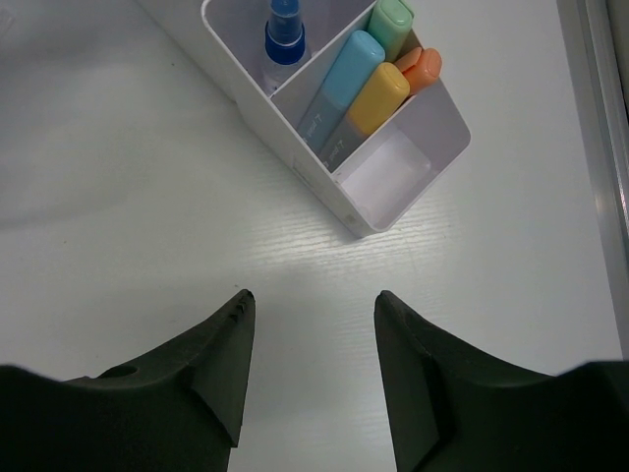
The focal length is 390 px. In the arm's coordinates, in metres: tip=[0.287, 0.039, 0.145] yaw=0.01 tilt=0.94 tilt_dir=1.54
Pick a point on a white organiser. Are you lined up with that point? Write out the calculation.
White organiser: pixel (391, 169)
Spot straight below the gripper: (305, 287)
Gap right in the picture ~ 0.070 m
Gap up in the picture ~ 0.094 m
Picture right, in the arm's axes = (cos(yaw), sin(yaw)) = (cos(0.01), sin(0.01)) = (1.000, 0.010)
Picture up, in the arm's axes = (-sin(yaw), cos(yaw)) = (-0.010, 1.000)
Move = gap right * picture right + gap up * picture up = 0.070 * (1.000, 0.010) + 0.094 * (-0.010, 1.000) = (0.069, 0.095) m
Goal = tip + move = (0.287, 0.039) + (0.069, 0.095) = (0.356, 0.134) m
Distance to move = sqrt(0.069**2 + 0.095**2) = 0.117 m
Lined up (within 0.02 m)? 0.117 >= 0.02, so no
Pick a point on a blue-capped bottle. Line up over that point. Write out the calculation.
Blue-capped bottle: pixel (285, 44)
Spot straight below the gripper: (305, 287)
Gap right in the picture ~ -0.013 m
Gap up in the picture ~ 0.134 m
Picture right, in the arm's axes = (cos(yaw), sin(yaw)) = (cos(0.01), sin(0.01)) = (1.000, 0.010)
Picture up, in the arm's axes = (-sin(yaw), cos(yaw)) = (-0.010, 1.000)
Move = gap right * picture right + gap up * picture up = -0.013 * (1.000, 0.010) + 0.134 * (-0.010, 1.000) = (-0.014, 0.134) m
Goal = tip + move = (0.287, 0.039) + (-0.014, 0.134) = (0.273, 0.173) m
Distance to move = sqrt((-0.014)**2 + 0.134**2) = 0.135 m
Lined up to begin with (within 0.02 m)? 0.135 >= 0.02, so no
